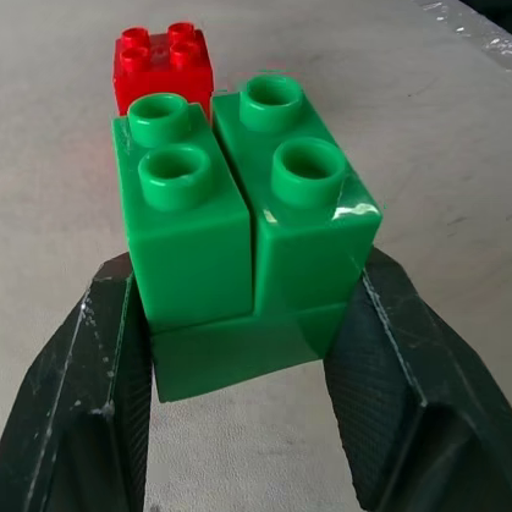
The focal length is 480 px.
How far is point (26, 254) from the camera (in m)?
0.148
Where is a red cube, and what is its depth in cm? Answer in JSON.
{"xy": [165, 62], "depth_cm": 15.3}
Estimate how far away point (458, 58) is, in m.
0.210
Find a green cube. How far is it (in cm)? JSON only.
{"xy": [186, 216], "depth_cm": 6.7}
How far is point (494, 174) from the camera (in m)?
0.154
